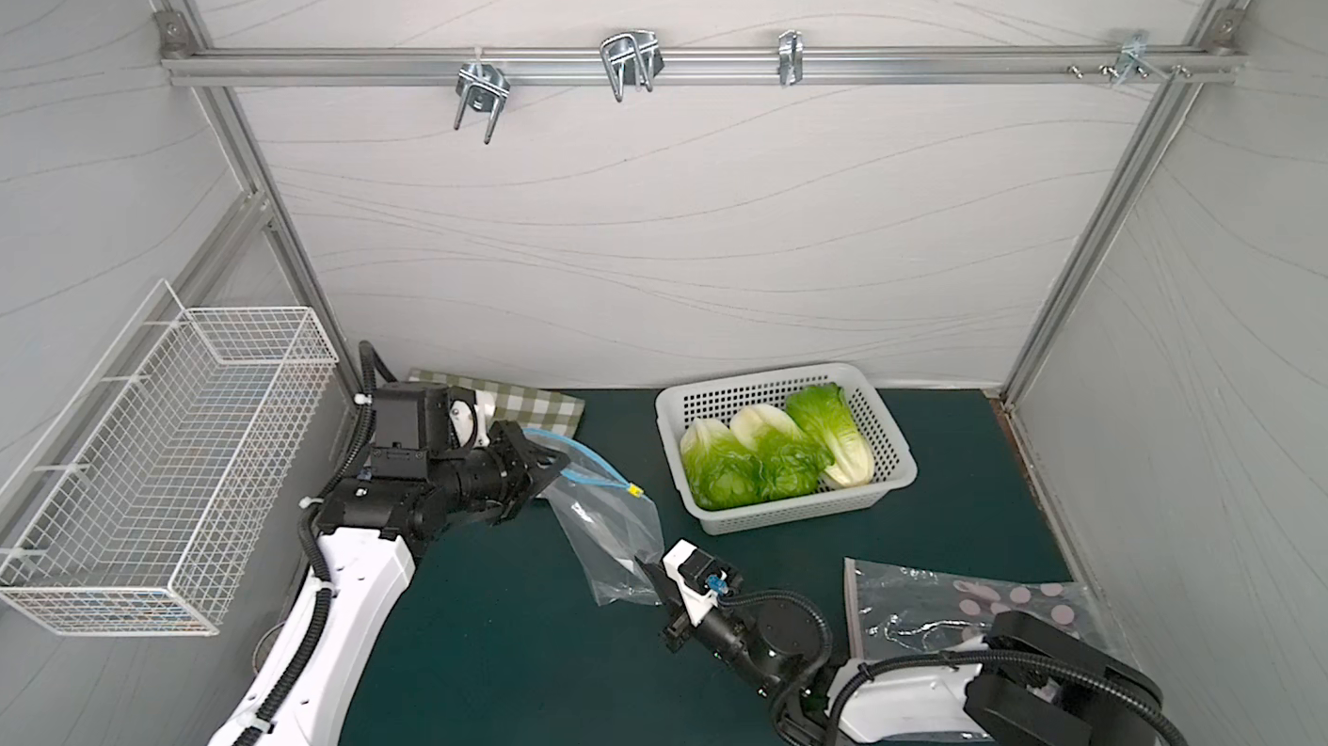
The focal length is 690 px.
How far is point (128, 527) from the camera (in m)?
0.68
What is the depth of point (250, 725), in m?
0.41
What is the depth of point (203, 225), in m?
0.85
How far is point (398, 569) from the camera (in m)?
0.53
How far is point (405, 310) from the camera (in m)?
1.12
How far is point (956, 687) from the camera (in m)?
0.52
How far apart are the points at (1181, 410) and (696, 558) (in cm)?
67.1
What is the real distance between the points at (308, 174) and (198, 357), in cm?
31.8
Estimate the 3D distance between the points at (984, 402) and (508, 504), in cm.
92.4
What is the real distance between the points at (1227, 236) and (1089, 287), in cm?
25.5
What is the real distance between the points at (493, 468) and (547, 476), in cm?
6.0
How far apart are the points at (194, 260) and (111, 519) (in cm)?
34.5
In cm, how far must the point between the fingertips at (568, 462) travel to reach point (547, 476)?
6.5
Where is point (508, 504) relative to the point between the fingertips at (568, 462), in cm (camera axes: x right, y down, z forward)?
-5.1, 4.3, -7.4
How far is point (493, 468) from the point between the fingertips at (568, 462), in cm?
11.6
